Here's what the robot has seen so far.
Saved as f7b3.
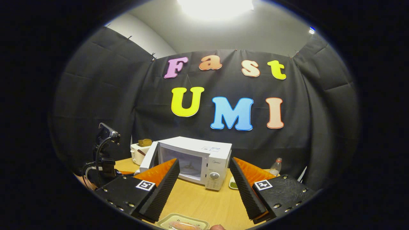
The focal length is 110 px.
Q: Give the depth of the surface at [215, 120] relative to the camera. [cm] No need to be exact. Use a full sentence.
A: The z-distance from the camera to the surface at [215, 120] is 86cm.
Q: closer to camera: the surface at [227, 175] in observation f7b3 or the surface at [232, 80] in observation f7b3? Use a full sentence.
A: Of the surface at [227, 175] in observation f7b3 and the surface at [232, 80] in observation f7b3, the lower depth value goes to the surface at [227, 175] in observation f7b3.
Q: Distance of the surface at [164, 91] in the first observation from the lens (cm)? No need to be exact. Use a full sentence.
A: Looking through the camera, the surface at [164, 91] in the first observation is about 105cm away.
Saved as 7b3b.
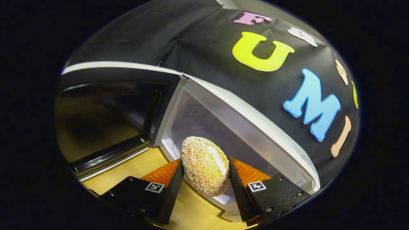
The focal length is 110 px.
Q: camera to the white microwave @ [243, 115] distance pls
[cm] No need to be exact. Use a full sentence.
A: The image puts the white microwave @ [243, 115] at a depth of 12cm.
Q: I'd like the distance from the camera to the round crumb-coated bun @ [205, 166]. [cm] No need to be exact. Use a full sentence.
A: The round crumb-coated bun @ [205, 166] has a depth from the camera of 10cm.
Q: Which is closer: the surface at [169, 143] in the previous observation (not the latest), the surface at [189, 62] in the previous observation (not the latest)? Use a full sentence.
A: Of the surface at [189, 62] in the previous observation (not the latest) and the surface at [169, 143] in the previous observation (not the latest), the one nearer the lens is the surface at [169, 143] in the previous observation (not the latest).
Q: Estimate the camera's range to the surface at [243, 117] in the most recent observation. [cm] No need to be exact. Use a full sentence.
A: The distance between the lens and the surface at [243, 117] in the most recent observation is 12cm.
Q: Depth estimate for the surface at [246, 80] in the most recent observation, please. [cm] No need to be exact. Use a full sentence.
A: The estimated depth of the surface at [246, 80] in the most recent observation from the camera is 48cm.
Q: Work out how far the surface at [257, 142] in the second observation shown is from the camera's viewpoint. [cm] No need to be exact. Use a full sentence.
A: Relative to the camera, the surface at [257, 142] in the second observation shown sits at a depth of 11cm.
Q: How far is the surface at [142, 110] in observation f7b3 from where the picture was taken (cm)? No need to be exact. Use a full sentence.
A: In camera coordinates, the surface at [142, 110] in observation f7b3 has a depth of 102cm.
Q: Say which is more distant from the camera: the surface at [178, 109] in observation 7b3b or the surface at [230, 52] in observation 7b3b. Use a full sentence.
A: Seen from the camera, of the surface at [178, 109] in observation 7b3b and the surface at [230, 52] in observation 7b3b the further one is the surface at [230, 52] in observation 7b3b.
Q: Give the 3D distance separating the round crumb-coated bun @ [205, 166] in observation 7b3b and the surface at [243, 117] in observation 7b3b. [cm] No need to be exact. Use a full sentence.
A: The segment joining the round crumb-coated bun @ [205, 166] in observation 7b3b and the surface at [243, 117] in observation 7b3b has a length of 8cm.
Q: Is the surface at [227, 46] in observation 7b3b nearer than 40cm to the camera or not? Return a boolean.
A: false
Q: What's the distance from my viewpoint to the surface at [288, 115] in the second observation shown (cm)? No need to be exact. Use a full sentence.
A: The camera is separated from the surface at [288, 115] in the second observation shown by 38cm.
